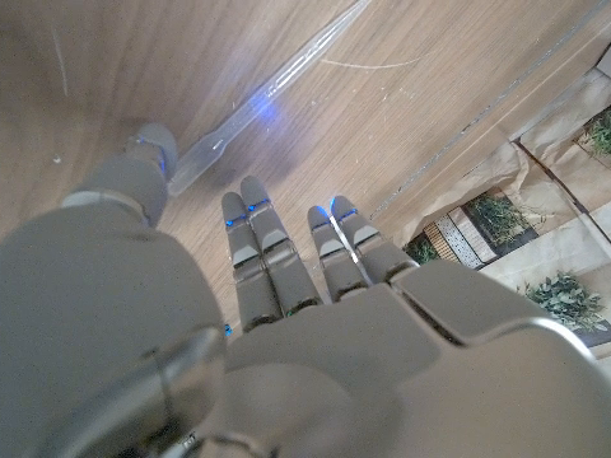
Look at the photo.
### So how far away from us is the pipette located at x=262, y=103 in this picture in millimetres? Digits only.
156

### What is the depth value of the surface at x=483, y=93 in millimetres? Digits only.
330

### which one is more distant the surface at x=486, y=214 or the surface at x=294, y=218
surface at x=486, y=214

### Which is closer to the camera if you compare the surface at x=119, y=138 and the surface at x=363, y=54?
surface at x=119, y=138

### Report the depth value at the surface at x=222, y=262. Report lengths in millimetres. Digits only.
284

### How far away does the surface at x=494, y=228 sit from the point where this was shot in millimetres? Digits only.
583

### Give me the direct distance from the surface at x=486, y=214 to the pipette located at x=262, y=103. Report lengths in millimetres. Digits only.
591

